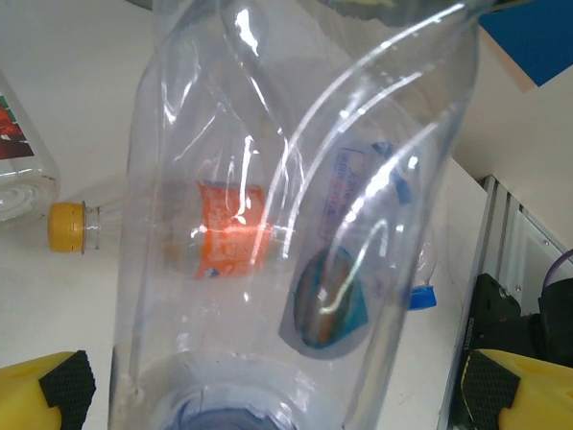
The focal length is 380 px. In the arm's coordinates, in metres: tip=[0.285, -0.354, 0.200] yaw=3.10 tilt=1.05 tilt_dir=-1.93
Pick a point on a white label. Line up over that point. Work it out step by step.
White label: pixel (0, 125)
Spot straight below the gripper: (139, 413)
Offset right in the picture: about -0.107 m
Offset up in the picture: about 0.132 m
Picture right, in the arm's axes = (cos(yaw), sin(yaw)) = (cos(3.10), sin(3.10)) = (-0.999, 0.042)
Picture up, in the arm's axes = (-sin(yaw), cos(yaw)) = (-0.042, -0.999)
Move = offset right * picture right + offset up * picture up = -0.107 * (-0.999, 0.042) + 0.132 * (-0.042, -0.999) = (0.101, -0.136) m
Target = tip + move = (0.285, -0.354) + (0.101, -0.136) = (0.386, -0.490) m
Distance to move = sqrt(0.101^2 + (-0.136)^2) = 0.169 m
Lined up to begin with (within 0.02 m)? 0.169 >= 0.02, so no
